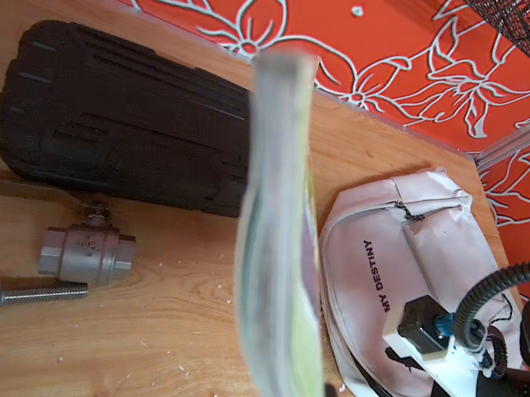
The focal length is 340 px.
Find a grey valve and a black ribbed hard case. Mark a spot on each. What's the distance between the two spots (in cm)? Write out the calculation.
Grey valve: at (87, 253), depth ~ 27.0 cm
Black ribbed hard case: at (121, 128), depth ~ 30.0 cm
Offset across the image ~ 10.1 cm
Depth offset = 30.0 - 27.0 = 3.0 cm
Total distance = sqrt(offset across the image**2 + depth offset**2) = sqrt(10.1**2 + 3.0**2) = 10.5 cm
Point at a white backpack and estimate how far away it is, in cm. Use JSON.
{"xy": [373, 253], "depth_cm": 48.5}
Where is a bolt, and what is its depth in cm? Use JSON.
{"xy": [37, 294], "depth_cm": 26.7}
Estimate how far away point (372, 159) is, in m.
0.62
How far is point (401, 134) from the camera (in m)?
0.71
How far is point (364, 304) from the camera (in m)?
0.43
